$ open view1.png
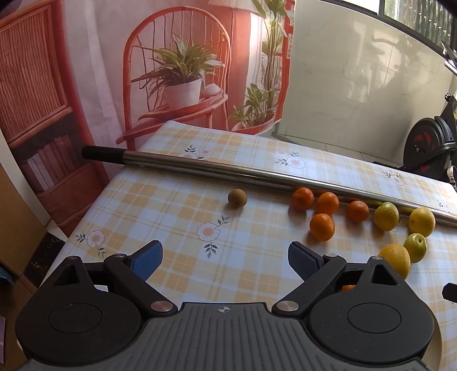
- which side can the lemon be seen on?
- Right.
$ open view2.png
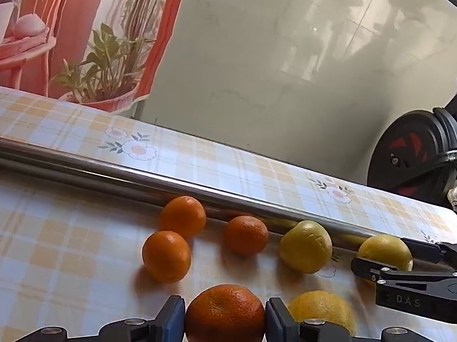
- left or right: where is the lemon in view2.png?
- Right.
